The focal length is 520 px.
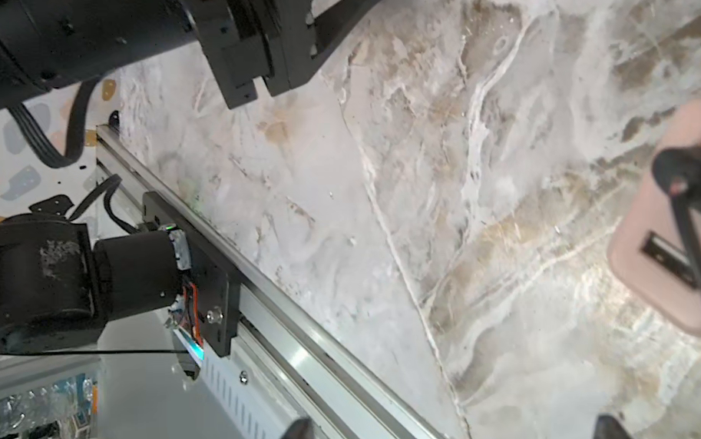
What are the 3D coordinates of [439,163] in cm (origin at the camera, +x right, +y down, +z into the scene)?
(4.3, -2.5, 24.0)

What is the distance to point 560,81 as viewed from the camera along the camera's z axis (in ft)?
0.595

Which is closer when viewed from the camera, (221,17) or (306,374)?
(221,17)

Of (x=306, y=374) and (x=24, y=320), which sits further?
(x=24, y=320)

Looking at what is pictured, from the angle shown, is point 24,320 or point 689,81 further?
point 24,320

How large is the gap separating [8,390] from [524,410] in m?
0.748

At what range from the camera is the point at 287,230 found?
14.37 inches

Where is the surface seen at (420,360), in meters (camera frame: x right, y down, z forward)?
(0.038, 0.065, 0.270)

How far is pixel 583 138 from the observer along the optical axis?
6.96 inches

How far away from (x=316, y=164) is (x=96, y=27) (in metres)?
0.150

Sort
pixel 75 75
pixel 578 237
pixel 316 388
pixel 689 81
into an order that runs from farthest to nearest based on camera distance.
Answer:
pixel 316 388, pixel 75 75, pixel 578 237, pixel 689 81

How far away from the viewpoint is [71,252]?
43.5cm

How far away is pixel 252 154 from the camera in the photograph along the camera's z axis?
15.56 inches

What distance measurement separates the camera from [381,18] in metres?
0.261

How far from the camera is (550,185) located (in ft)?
0.628

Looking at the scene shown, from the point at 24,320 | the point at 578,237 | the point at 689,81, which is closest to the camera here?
the point at 689,81

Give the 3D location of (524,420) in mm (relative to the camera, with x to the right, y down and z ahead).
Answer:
(75, 78, 219)

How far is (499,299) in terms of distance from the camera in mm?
221

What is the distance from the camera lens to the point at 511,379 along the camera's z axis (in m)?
0.221

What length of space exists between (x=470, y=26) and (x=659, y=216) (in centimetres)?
14.5

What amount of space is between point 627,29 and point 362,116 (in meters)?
0.154

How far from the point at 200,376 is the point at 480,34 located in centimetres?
40.5

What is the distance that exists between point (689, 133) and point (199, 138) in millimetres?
432
